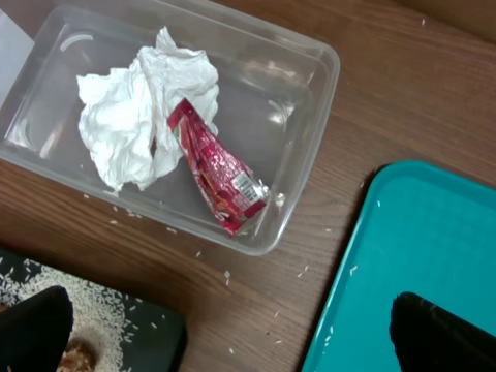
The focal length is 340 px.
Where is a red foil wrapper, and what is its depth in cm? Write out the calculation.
Position in the image: (235, 192)
Opposite edges: (167, 120), (252, 216)
Size in the image = sqrt((252 - 167)^2 + (216 - 120)^2) = 128 px
True size: about 13.1 cm
Depth = focal length * true size / size in the image = 340 * 13.1 / 128 = 34.8 cm
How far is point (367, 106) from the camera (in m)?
0.385
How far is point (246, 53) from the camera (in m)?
0.343
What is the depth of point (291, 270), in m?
0.352
